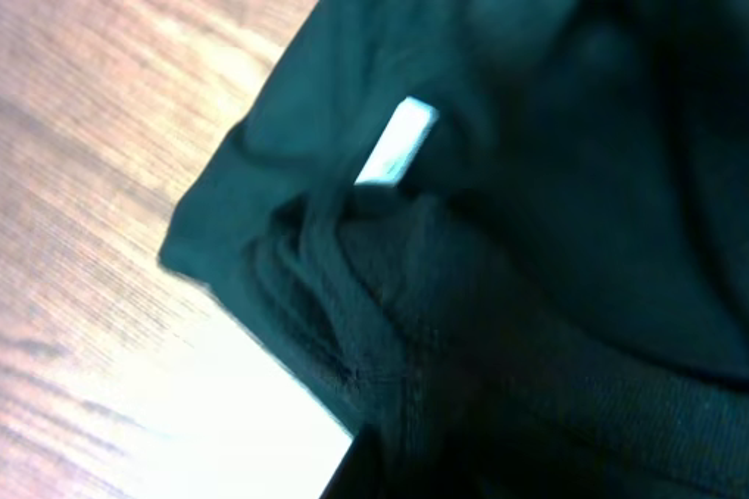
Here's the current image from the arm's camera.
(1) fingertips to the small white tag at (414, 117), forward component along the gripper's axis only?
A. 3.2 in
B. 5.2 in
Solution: A
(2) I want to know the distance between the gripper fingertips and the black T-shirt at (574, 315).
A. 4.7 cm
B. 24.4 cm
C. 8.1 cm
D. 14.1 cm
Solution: C
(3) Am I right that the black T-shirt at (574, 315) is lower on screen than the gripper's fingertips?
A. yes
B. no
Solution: B
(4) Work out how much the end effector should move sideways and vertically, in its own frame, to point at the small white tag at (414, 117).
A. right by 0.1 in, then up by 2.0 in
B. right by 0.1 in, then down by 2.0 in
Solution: A
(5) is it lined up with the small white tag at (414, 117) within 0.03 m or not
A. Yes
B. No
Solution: B
